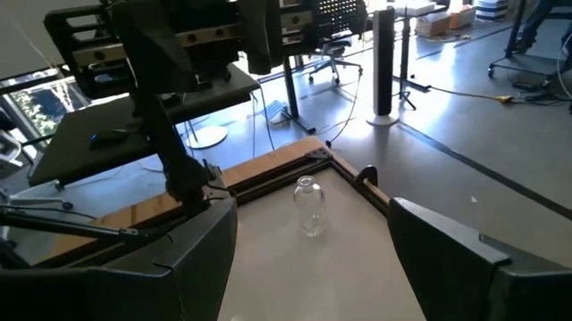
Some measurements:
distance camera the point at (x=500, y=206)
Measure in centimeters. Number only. 166
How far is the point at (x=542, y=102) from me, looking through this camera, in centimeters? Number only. 249
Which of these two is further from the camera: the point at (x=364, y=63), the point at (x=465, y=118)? point at (x=364, y=63)
